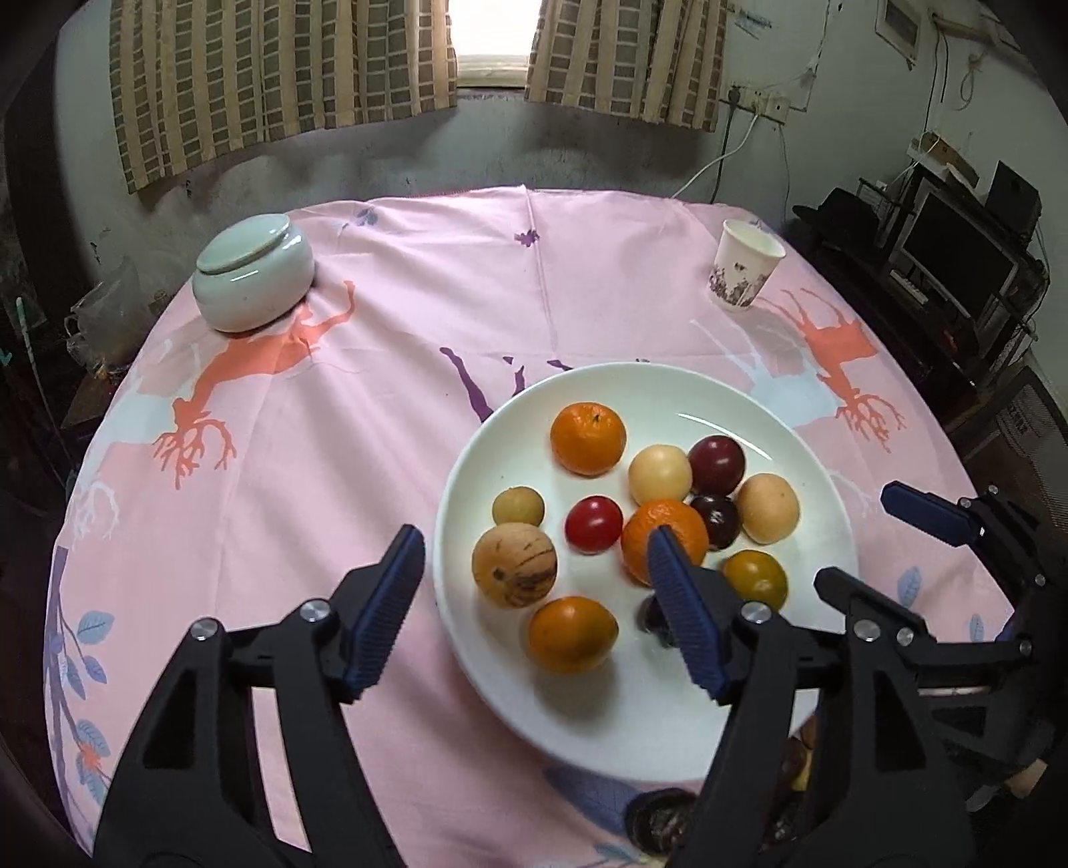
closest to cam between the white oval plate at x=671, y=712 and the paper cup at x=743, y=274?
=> The white oval plate is the nearer one.
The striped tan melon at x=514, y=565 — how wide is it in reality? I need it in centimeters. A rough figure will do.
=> 4 cm, roughly.
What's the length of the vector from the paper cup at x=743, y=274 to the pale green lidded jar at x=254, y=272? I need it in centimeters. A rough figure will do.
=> Looks like 47 cm.
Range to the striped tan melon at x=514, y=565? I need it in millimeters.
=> 177 mm from the camera.
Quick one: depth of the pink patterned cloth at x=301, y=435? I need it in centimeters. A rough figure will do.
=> About 26 cm.
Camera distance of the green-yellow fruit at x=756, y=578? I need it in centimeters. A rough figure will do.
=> About 18 cm from the camera.
